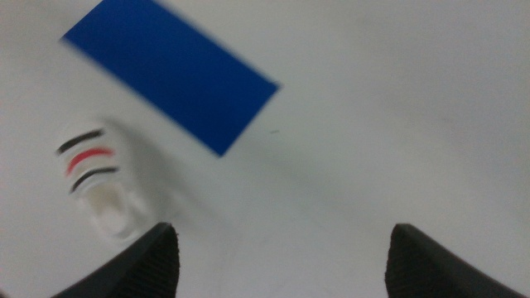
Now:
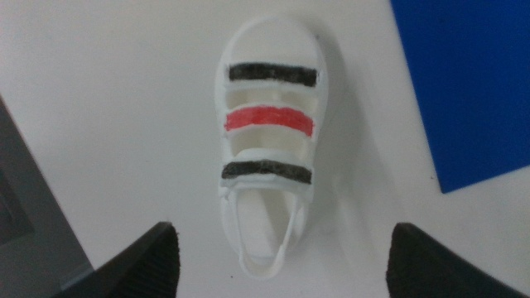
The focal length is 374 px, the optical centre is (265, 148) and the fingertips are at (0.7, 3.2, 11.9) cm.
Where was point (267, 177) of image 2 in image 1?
[89, 178]
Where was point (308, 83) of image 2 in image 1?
[97, 135]
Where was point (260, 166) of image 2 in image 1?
[85, 176]
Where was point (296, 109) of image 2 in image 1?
[97, 147]
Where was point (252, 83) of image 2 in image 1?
[72, 148]
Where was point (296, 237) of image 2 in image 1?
[141, 213]
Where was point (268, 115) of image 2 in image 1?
[83, 155]
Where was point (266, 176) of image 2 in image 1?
[88, 178]
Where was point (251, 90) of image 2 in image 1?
[73, 152]
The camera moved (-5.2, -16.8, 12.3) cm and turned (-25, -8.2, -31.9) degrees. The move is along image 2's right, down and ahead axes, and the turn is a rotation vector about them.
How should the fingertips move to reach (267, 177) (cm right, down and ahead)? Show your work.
Same point in image 1: (89, 178)
Lens distortion: small
Without the rotation = (89, 178) rotated by (25, 8.2, 31.9) degrees = (191, -72)
Parallax in y = -72 − 177 = -249 px
Pixels from centre = -72 − 148 = -220 px
Depth = (focal length × move down − pixels from centre × move ahead) / parallax = (374 × (-16.8) − (-220) × 12.3) / (-249) = (-6283.2 − (-2706)) / (-249) = -3577.2 / (-249) = 14.4 cm
Right of the camera = (x − centre x) × depth / focal length = (267 − 265) × 14.4 / 374 = 0.1 cm
Down from the camera = (y − centre y) × depth / focal length = (177 − 148) × 14.4 / 374 = 1.1 cm
From the fingertips = (right, down, depth) − fingertips = (0.1, 1.1, 14.4) − (0.7, 3.2, 11.9) = (-0.6, -2.1, 2.5) cm
Between the fingers? no
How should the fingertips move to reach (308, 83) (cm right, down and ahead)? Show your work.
Same point in image 1: (97, 135)
Lens distortion: small
Without the rotation = (97, 135) rotated by (25, 8.2, 31.9) degrees = (217, -117)
Parallax in y = -117 − 83 = -200 px
Pixels from centre = -117 − 148 = -265 px
Depth = (focal length × move down − pixels from centre × move ahead) / parallax = (374 × (-16.8) − (-265) × 12.3) / (-200) = (-6283.2 − (-3259.5)) / (-200) = -3023.7 / (-200) = 15.1 cm
Right of the camera = (x − centre x) × depth / focal length = (308 − 265) × 15.1 / 374 = 1.7 cm
Down from the camera = (y − centre y) × depth / focal length = (83 − 148) × 15.1 / 374 = -2.6 cm
From the fingertips = (right, down, depth) − fingertips = (1.7, -2.6, 15.1) − (0.7, 3.2, 11.9) = (1.0, -5.8, 3.2) cm
Between the fingers? no
